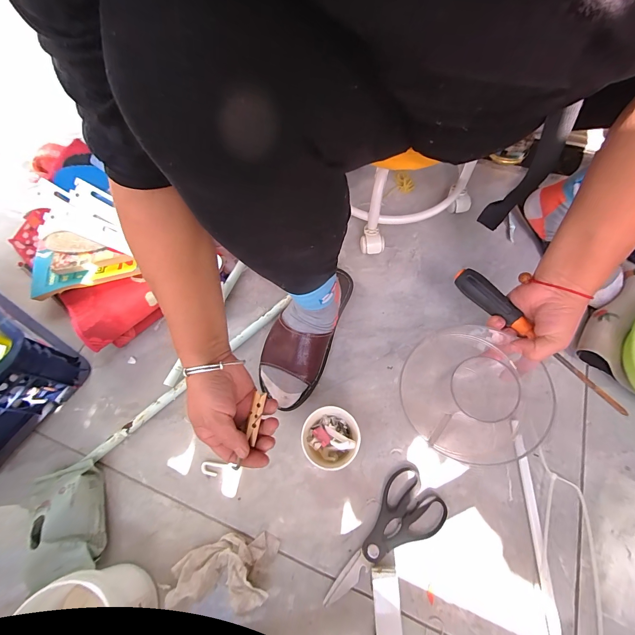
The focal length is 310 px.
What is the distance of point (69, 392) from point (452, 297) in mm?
672

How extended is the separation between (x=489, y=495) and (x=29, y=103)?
152.1 centimetres

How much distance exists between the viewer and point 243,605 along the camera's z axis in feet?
1.195

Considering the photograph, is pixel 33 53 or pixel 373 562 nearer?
pixel 373 562

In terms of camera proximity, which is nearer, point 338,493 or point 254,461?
point 254,461

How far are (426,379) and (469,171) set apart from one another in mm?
388

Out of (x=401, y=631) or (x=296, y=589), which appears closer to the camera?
(x=401, y=631)

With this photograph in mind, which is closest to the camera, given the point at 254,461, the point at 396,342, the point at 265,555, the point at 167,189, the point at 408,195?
the point at 167,189

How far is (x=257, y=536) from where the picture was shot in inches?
16.31

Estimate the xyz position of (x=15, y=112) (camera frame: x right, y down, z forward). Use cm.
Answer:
(-89.4, -60.7, 91.2)

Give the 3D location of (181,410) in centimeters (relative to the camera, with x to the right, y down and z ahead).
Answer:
(-21.6, 14.9, 49.1)

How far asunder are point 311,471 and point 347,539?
94mm

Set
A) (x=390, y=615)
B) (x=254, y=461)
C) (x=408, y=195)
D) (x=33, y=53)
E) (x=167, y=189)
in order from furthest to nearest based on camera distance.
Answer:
1. (x=33, y=53)
2. (x=408, y=195)
3. (x=390, y=615)
4. (x=254, y=461)
5. (x=167, y=189)

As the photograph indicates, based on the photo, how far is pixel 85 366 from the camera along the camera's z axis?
528 mm

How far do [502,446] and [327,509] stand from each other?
0.261 meters

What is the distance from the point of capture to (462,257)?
58.6cm

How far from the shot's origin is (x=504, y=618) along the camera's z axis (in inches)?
14.57

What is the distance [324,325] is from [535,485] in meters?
0.368

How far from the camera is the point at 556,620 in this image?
36.1cm

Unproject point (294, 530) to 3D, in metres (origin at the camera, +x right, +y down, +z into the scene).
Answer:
(-0.031, 0.288, 0.416)

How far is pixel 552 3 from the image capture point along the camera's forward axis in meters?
0.139

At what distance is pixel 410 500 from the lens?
1.376 feet

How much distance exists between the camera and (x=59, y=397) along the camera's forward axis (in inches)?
19.69
